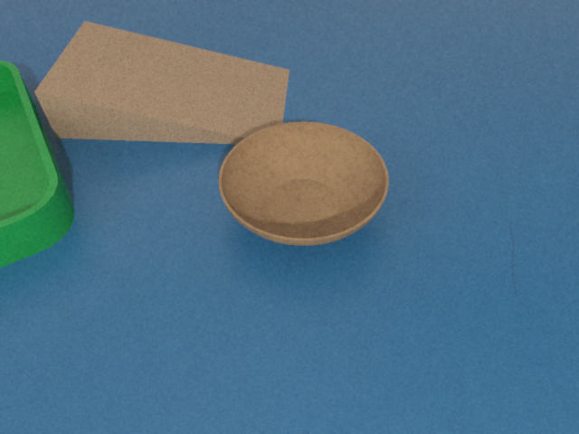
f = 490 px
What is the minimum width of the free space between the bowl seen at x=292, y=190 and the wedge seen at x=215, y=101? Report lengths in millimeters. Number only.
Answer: 24
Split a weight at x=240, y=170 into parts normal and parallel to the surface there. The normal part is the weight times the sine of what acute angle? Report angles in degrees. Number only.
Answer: 43
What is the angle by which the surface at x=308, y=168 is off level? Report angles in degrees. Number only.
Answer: 30
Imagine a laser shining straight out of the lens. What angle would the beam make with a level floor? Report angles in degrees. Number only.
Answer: 49
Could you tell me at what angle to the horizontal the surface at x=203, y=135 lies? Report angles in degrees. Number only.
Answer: 90
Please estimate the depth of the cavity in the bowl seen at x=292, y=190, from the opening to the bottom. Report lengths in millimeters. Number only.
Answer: 25
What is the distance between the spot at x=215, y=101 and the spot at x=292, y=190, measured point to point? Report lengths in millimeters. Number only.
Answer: 101
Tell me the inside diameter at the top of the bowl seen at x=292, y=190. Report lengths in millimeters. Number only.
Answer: 96
